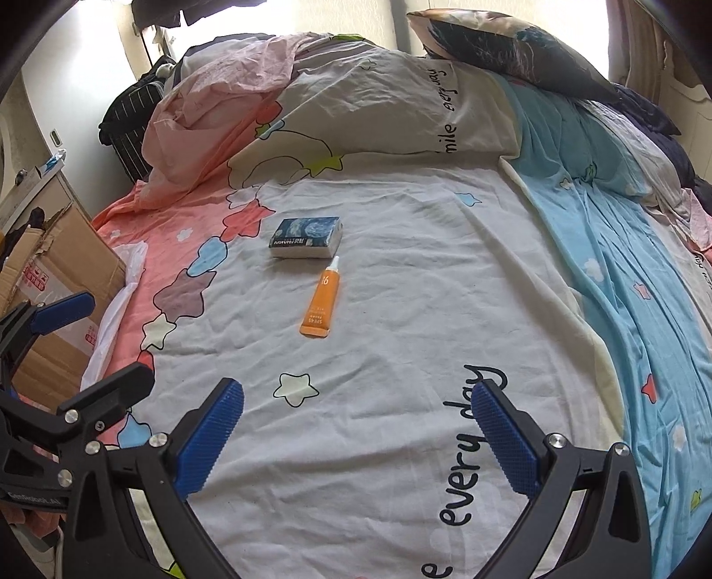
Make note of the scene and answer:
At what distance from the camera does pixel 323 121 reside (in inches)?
12.69

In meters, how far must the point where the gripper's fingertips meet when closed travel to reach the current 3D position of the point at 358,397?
0.055

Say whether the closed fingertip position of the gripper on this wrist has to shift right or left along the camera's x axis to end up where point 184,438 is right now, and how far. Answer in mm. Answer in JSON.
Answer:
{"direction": "left", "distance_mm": 55}

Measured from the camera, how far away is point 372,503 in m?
0.134

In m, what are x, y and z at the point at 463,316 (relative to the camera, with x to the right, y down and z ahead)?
(0.082, 0.010, 0.201)

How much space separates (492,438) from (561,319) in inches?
5.73

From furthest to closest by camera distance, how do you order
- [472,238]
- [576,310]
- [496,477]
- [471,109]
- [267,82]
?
[267,82] > [471,109] > [472,238] > [576,310] > [496,477]

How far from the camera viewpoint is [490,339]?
186 millimetres

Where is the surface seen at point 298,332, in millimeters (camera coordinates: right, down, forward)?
(-46, 23, 215)

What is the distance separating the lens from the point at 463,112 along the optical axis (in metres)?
0.300

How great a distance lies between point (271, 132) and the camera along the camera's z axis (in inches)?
13.19

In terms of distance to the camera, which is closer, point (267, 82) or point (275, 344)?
point (275, 344)

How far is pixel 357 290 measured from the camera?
228 mm

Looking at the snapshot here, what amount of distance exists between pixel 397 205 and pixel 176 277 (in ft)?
0.909

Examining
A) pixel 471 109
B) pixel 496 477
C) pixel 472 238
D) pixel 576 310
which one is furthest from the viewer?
pixel 471 109

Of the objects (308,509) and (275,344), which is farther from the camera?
(275,344)

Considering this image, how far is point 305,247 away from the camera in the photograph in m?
0.245

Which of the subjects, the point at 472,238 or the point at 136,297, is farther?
the point at 136,297

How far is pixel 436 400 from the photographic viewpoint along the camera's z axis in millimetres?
168

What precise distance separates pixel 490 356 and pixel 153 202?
597 millimetres

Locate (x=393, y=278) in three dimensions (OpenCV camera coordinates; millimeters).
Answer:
(31, -22, 231)

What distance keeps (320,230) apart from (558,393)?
0.805 ft

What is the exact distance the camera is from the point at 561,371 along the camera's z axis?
158 millimetres

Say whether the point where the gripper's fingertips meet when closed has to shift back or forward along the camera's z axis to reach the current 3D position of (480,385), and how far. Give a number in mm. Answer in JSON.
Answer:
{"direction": "back", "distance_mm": 27}

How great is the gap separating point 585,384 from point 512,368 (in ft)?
0.218

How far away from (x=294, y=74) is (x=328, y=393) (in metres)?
0.499

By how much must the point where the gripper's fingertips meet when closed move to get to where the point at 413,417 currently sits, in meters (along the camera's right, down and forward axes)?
(0.035, 0.036, 0.033)
